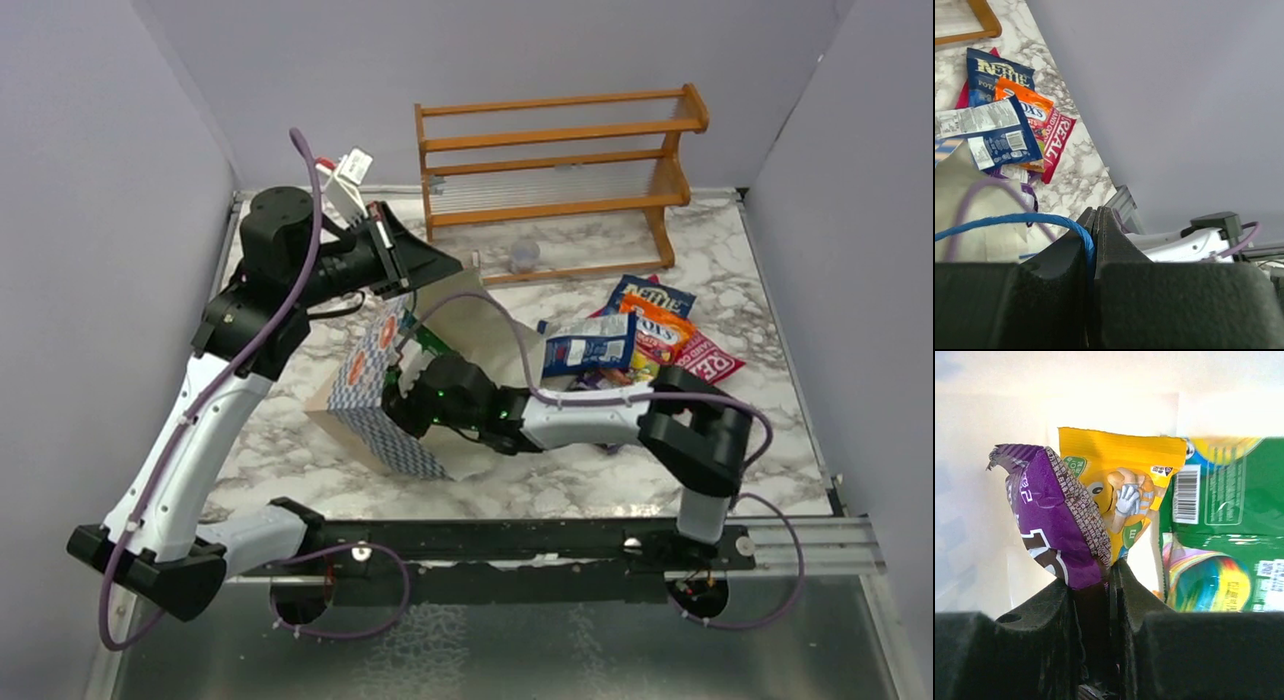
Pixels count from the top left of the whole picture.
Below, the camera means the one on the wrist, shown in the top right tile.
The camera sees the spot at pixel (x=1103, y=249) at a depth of 8.8cm.
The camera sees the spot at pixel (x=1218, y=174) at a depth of 78.3cm.
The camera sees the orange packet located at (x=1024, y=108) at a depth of 57.1cm.
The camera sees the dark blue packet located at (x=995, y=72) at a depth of 57.6cm.
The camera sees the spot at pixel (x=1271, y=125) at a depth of 67.4cm.
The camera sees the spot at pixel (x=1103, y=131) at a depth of 88.7cm.
